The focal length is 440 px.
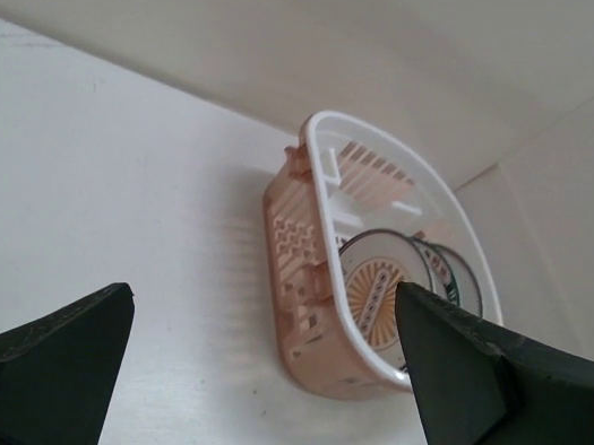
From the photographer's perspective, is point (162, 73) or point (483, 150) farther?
point (483, 150)

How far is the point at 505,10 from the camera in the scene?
0.710 meters

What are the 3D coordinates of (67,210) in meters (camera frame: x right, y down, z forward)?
(-0.270, -0.014, 0.508)

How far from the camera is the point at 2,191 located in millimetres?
473

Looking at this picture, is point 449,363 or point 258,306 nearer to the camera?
point 449,363

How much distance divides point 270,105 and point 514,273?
61.2 centimetres

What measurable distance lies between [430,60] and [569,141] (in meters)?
0.372

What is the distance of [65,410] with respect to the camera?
100 millimetres

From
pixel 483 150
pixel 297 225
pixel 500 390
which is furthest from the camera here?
pixel 483 150

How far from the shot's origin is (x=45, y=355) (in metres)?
0.093

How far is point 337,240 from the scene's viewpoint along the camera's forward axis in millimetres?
757

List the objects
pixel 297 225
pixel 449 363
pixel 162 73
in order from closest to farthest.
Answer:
1. pixel 449 363
2. pixel 297 225
3. pixel 162 73

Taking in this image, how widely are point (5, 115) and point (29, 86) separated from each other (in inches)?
2.48

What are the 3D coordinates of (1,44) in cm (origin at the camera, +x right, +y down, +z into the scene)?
(-38.5, -23.2, 56.6)

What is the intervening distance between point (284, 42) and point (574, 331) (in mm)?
729

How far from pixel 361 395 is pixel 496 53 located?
609 mm

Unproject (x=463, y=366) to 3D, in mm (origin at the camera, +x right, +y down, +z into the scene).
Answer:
(36, 31, 96)

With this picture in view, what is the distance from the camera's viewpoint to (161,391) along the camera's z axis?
46.3 centimetres

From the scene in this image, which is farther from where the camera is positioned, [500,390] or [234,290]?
[234,290]

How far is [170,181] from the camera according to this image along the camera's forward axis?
0.623 meters

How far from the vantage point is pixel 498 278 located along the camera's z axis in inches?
38.12

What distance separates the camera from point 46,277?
1.492ft

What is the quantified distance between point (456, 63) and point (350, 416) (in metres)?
0.605
